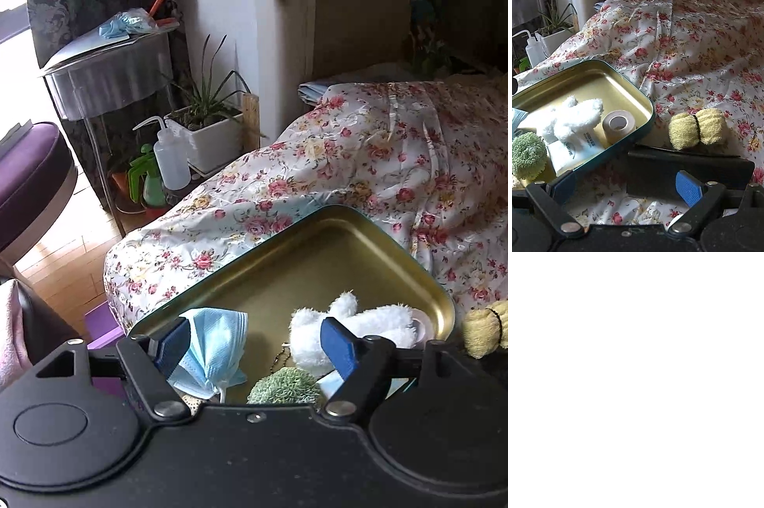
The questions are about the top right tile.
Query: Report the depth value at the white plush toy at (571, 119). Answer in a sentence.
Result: From the lens, the white plush toy at (571, 119) is about 24.1 cm away.
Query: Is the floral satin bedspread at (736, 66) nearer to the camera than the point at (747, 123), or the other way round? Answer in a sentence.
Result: Comparing the point at (747, 123) with the floral satin bedspread at (736, 66), the nearer to the camera is the point at (747, 123).
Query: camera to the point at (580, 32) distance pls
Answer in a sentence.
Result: From the lens, the point at (580, 32) is about 39.4 cm away.
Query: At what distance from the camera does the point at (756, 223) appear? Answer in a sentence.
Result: The camera is separated from the point at (756, 223) by 5.2 cm.
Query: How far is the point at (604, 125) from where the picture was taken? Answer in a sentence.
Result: Along the camera's viewing axis, the point at (604, 125) is 27.3 cm out.
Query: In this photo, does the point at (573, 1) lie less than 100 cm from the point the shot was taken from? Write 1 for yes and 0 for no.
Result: 1
